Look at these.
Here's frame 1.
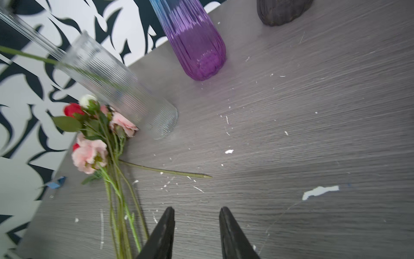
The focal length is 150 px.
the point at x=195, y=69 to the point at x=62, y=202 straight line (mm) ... 544
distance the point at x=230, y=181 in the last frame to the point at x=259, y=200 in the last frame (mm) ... 43
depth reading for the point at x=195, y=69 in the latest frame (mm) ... 318
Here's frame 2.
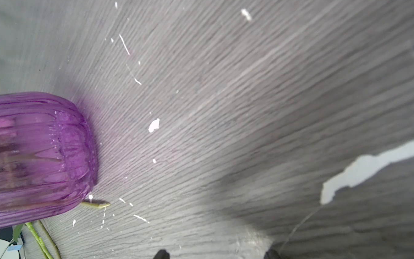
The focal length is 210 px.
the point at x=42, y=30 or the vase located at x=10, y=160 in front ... vase located at x=10, y=160
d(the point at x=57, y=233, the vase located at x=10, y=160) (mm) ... 224
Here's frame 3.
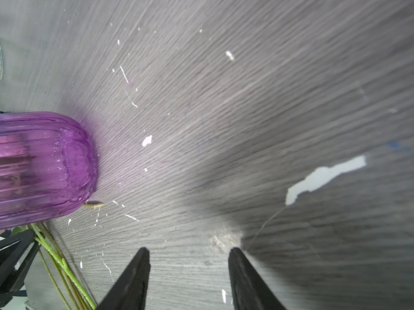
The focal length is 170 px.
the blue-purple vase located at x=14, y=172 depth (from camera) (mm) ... 133
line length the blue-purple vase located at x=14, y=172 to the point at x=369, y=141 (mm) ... 235
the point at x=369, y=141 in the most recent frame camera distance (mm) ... 73
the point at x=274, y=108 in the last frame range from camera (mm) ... 87
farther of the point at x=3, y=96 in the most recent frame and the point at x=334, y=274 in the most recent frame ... point at x=3, y=96 in the most recent frame
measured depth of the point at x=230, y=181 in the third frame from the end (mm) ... 207
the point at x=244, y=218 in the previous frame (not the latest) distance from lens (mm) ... 98
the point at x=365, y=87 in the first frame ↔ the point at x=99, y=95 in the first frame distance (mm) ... 371
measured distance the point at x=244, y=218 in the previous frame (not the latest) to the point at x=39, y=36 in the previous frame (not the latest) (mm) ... 289
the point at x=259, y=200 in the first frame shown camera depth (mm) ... 178
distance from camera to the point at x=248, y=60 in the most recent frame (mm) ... 91
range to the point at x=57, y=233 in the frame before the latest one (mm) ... 314
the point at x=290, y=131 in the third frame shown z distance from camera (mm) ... 85
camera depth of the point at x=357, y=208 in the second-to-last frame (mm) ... 67
